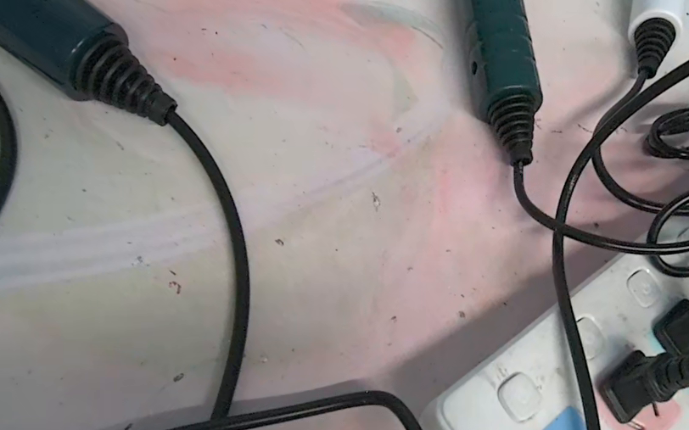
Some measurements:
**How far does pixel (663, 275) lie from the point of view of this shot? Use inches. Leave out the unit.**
9.2

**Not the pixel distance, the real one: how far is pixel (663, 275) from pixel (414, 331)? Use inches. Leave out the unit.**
4.6

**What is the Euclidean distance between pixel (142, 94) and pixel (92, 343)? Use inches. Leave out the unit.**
3.5

